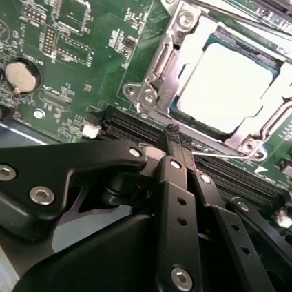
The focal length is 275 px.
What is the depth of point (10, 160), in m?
0.08
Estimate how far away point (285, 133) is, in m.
0.17
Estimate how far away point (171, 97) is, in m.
0.16
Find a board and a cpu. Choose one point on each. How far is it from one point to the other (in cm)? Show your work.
Board: pixel (71, 56), depth ≈ 16.3 cm
Cpu: pixel (228, 85), depth ≈ 14.9 cm
Gap in the image plane ≈ 9.3 cm
Depth gap = 16.3 - 14.9 = 1.4 cm
Total distance = √(gap in the image plane² + depth gap²) = √(9.3² + 1.4²) = 9.4 cm
